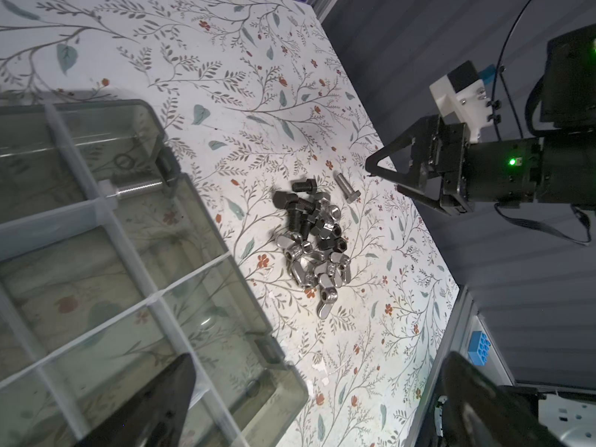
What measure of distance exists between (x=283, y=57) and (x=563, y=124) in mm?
404

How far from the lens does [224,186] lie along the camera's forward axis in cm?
30.9

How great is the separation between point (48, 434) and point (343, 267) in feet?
1.00

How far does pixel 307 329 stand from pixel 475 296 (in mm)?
517

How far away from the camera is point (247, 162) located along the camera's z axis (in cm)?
33.7

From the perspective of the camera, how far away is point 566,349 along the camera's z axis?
0.50 metres

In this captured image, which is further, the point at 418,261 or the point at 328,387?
the point at 418,261

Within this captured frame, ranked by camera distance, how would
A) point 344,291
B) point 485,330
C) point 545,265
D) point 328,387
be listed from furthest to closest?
point 485,330 > point 545,265 > point 344,291 > point 328,387

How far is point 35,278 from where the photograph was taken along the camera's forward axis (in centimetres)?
19.9

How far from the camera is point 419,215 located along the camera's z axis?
1.861 ft

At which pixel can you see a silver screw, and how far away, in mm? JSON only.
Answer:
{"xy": [135, 190], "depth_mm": 239}

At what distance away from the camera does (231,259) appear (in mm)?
234

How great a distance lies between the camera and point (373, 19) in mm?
531

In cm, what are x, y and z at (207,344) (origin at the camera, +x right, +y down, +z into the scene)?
(-8.5, 10.7, 24.6)

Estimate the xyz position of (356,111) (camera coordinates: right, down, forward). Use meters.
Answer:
(0.130, -0.228, 0.540)

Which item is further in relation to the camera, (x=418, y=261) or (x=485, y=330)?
(x=485, y=330)

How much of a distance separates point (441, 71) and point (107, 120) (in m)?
0.55

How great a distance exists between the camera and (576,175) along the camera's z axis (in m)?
0.19
